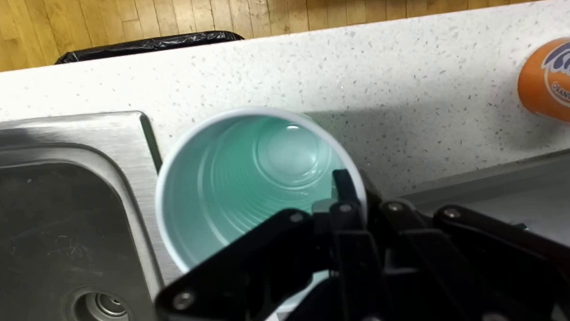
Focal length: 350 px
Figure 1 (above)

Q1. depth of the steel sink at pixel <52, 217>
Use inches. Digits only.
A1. 15.8

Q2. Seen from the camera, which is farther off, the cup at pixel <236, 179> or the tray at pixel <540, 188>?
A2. tray

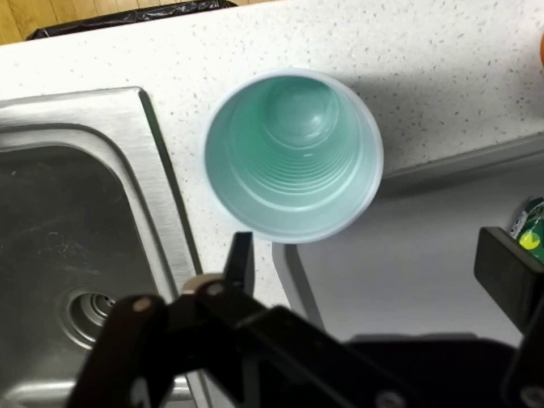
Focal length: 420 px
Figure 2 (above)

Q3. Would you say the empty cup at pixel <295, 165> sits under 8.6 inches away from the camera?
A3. No

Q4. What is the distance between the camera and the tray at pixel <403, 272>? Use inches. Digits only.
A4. 14.3

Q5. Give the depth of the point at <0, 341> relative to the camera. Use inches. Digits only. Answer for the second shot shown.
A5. 23.1

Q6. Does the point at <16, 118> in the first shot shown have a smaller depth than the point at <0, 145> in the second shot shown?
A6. Yes

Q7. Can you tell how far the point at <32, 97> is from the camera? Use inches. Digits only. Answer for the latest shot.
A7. 13.1

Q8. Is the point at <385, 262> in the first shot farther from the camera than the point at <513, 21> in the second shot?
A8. No

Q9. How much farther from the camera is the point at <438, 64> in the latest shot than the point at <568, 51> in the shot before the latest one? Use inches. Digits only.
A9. 3.0

